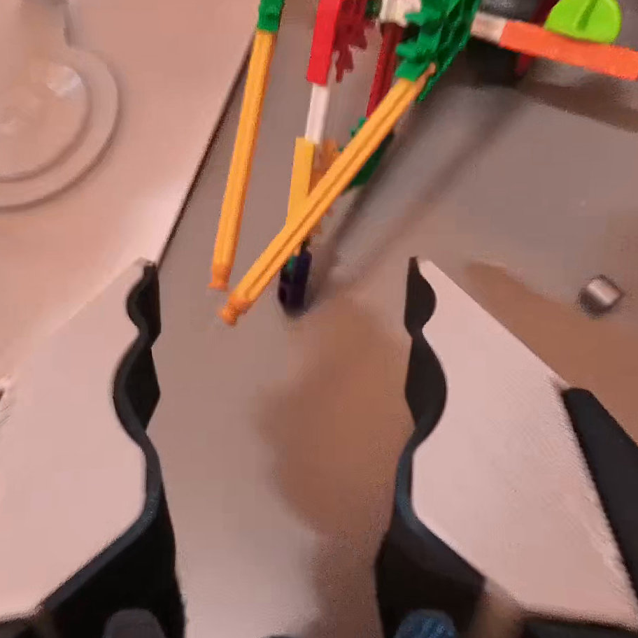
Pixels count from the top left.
Along the viewing direction, how far away is the spot at (512, 625)? Use millimetres. Use a full sentence. Answer: The distance from the camera to the spot at (512, 625) is 63 mm.
What's farther from the viewpoint: the colourful rod-and-connector toy model seen at (435, 14) or the spot at (72, 366)? Use a full sentence. Answer: Between the colourful rod-and-connector toy model seen at (435, 14) and the spot at (72, 366), the greater distance from the camera belongs to the colourful rod-and-connector toy model seen at (435, 14).
Estimate the distance from the camera to the grey spacer seen at (598, 294). Use millimetres. Use a full sentence. Answer: From the viewpoint of this photo, the grey spacer seen at (598, 294) is 184 mm away.
